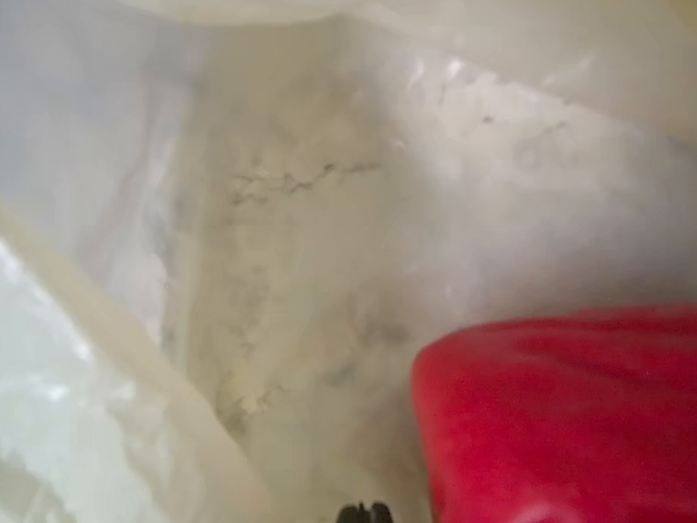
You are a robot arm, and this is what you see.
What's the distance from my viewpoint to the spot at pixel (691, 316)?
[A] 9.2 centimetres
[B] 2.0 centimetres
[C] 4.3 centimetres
[A] 9.2 centimetres
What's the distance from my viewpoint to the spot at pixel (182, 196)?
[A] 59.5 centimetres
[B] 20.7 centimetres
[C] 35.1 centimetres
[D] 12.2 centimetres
[D] 12.2 centimetres
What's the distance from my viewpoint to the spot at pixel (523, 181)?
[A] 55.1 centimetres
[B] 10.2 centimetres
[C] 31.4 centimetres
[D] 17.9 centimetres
[B] 10.2 centimetres
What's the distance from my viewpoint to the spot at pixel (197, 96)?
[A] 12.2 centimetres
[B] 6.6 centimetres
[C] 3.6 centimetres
[A] 12.2 centimetres
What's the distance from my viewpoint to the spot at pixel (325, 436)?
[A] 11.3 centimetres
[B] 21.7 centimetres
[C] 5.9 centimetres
[A] 11.3 centimetres
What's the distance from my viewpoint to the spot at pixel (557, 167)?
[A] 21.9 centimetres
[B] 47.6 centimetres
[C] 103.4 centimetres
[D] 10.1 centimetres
[D] 10.1 centimetres
